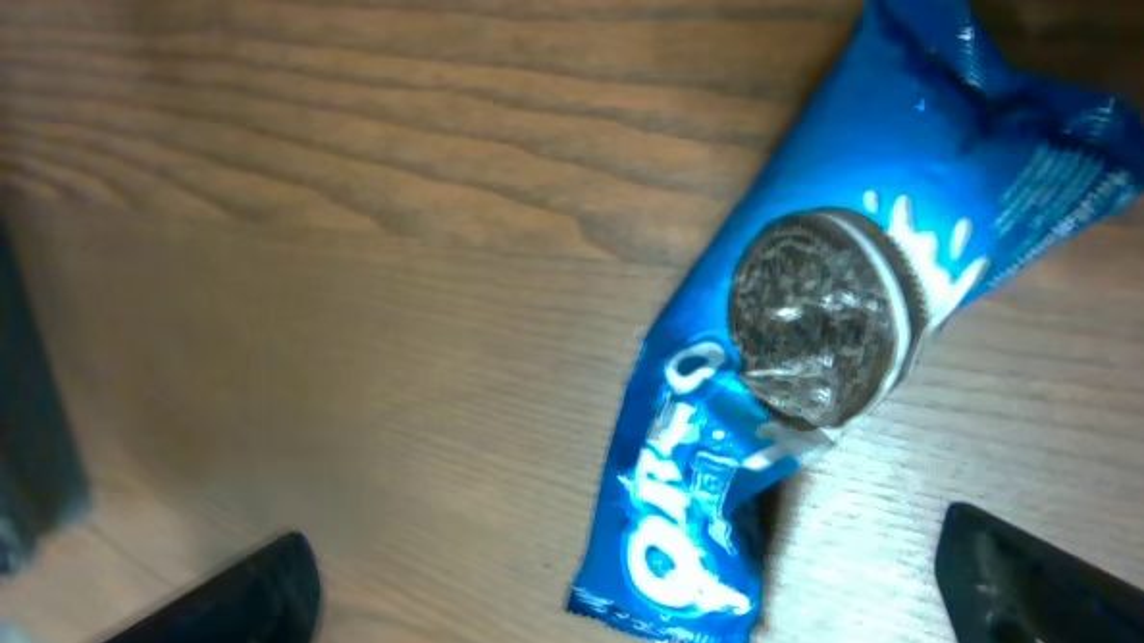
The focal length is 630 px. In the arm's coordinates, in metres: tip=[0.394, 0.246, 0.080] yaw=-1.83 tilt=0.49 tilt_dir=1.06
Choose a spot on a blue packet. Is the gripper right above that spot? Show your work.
Blue packet: at (952, 162)
Where the gripper would land: (722, 434)
Error right in the image: about 0.038 m
Error up in the image: about 0.060 m
Image right, in the arm's axes = (cos(yaw), sin(yaw)) = (cos(-1.83), sin(-1.83)) = (-0.256, -0.967)
Image up, in the arm's axes = (-sin(yaw), cos(yaw)) = (0.967, -0.256)
Move = error right * image right + error up * image up = 0.038 * (-0.256, -0.967) + 0.060 * (0.967, -0.256) = (0.048, -0.052) m
New position = tip + move = (0.394, 0.246) + (0.048, -0.052) = (0.442, 0.194) m
Distance to move = sqrt(0.048^2 + (-0.052)^2) = 0.071 m
Lined up (within 0.02 m)? 0.071 >= 0.02, so no
